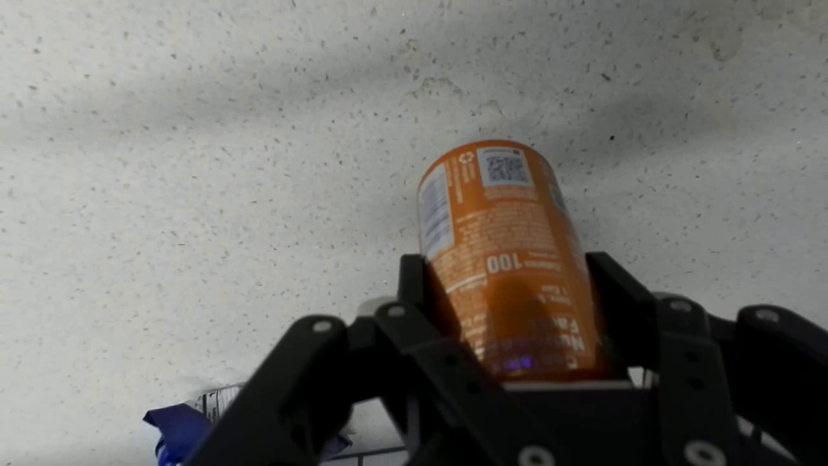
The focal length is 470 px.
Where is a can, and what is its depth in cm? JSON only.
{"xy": [501, 217], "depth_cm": 14.0}
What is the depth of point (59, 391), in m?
0.365
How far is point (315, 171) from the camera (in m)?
0.263
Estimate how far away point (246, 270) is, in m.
0.303
